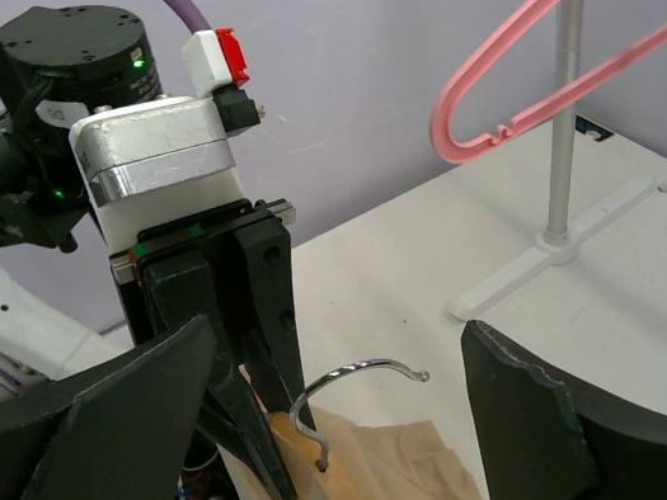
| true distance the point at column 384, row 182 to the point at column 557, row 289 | 0.368 metres |
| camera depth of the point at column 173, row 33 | 0.628 metres |
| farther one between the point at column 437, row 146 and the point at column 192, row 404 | the point at column 437, row 146 |
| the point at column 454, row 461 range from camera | 0.513 metres |
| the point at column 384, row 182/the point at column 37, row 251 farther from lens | the point at column 384, row 182 |
